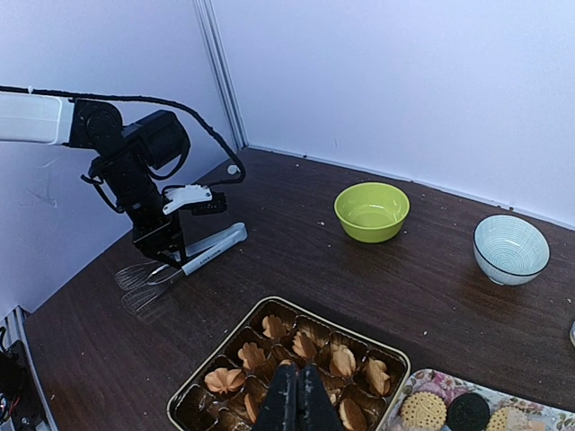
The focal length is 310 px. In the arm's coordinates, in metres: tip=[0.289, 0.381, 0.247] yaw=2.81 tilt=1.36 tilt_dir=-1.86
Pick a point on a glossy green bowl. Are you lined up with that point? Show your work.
Glossy green bowl: pixel (372, 210)
Spot straight below the gripper: below the picture
Gap right in the picture ≈ 0.093 m
Gap up in the picture ≈ 0.357 m
Picture right, in the arm's axes = (cos(yaw), sin(yaw)) = (cos(2.81), sin(2.81)) = (-0.946, 0.326)
Picture up, in the arm's axes = (-sin(yaw), cos(yaw)) = (-0.326, -0.946)
Move = gap right × picture right + gap up × picture up = 0.093 × (-0.946, 0.326) + 0.357 × (-0.326, -0.946) = (-0.204, -0.307) m
New position = tip + move = (0.289, 0.381) + (-0.204, -0.307) = (0.085, 0.074) m
Distance to move = √((-0.204)² + (-0.307)²) = 0.369 m
Lined up (within 0.02 m)? 0.369 ≥ 0.02, so no
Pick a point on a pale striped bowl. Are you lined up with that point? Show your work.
Pale striped bowl: pixel (509, 247)
Spot straight below the gripper: below the picture
Gap right in the picture ≈ 0.272 m
Gap up in the picture ≈ 0.214 m
Picture right, in the arm's axes = (cos(yaw), sin(yaw)) = (cos(2.81), sin(2.81)) = (-0.946, 0.326)
Picture up, in the arm's axes = (-sin(yaw), cos(yaw)) = (-0.326, -0.946)
Move = gap right × picture right + gap up × picture up = 0.272 × (-0.946, 0.326) + 0.214 × (-0.326, -0.946) = (-0.327, -0.114) m
New position = tip + move = (0.289, 0.381) + (-0.327, -0.114) = (-0.038, 0.267) m
Distance to move = √((-0.327)² + (-0.114)²) = 0.346 m
Lined up (within 0.02 m)? 0.346 ≥ 0.02, so no
